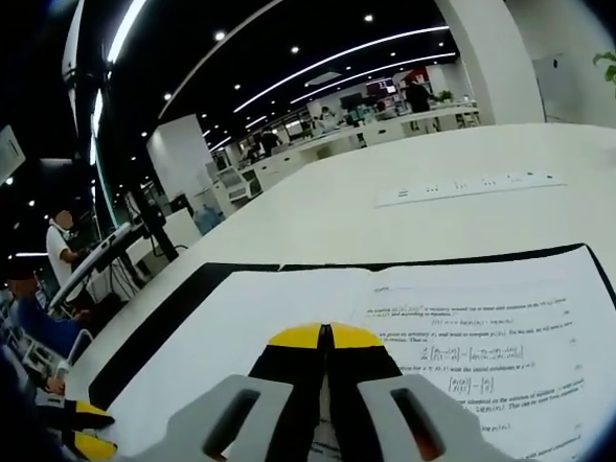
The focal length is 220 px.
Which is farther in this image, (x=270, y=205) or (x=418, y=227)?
(x=270, y=205)

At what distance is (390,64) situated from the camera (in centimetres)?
447.2

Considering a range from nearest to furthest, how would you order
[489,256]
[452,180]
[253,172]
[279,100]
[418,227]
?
[489,256]
[418,227]
[452,180]
[253,172]
[279,100]

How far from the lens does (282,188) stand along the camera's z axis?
0.654m

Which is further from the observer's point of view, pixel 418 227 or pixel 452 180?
pixel 452 180

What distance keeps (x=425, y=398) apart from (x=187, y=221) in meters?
2.101

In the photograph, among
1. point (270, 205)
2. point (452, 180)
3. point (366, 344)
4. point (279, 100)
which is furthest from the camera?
point (279, 100)

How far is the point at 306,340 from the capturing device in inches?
3.48

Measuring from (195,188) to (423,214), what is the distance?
4623mm

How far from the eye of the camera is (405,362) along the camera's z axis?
86 mm

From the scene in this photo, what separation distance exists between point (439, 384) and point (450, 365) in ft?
0.035

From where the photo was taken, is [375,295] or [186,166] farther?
[186,166]

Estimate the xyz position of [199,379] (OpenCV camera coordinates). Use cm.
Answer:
(-8.3, 11.0, 12.2)

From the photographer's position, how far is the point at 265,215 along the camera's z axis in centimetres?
45.2

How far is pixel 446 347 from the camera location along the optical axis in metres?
0.081

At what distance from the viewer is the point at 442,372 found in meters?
0.071

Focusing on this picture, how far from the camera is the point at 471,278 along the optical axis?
109 mm

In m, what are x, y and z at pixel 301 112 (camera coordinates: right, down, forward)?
(-0.206, -3.204, 5.367)

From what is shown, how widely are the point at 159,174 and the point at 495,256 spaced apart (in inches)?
208.19

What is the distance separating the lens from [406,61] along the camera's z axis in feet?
13.964

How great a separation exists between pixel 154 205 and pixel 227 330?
47.4 centimetres

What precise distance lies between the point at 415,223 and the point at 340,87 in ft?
21.301

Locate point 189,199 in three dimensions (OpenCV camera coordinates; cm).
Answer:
(-239.1, -63.6, 397.8)
